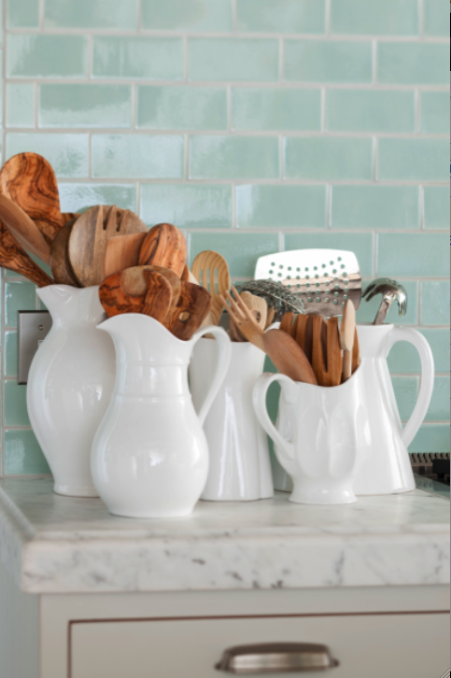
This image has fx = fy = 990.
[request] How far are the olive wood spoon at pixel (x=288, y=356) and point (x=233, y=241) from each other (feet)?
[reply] Around 1.1 feet
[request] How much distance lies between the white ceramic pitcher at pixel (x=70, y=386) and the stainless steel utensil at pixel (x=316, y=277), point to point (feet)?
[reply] Around 1.5 feet
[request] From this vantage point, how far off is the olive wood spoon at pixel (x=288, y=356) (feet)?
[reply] Around 4.5 feet
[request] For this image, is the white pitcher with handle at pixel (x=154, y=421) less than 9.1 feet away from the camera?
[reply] Yes
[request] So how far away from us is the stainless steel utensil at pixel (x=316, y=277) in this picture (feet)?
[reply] Around 5.4 feet
